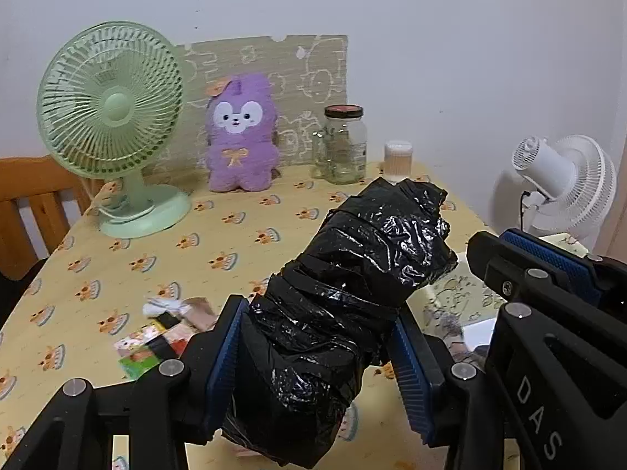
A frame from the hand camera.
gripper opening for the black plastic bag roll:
0.043 metres
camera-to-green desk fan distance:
0.351 metres
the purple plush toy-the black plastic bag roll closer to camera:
The black plastic bag roll
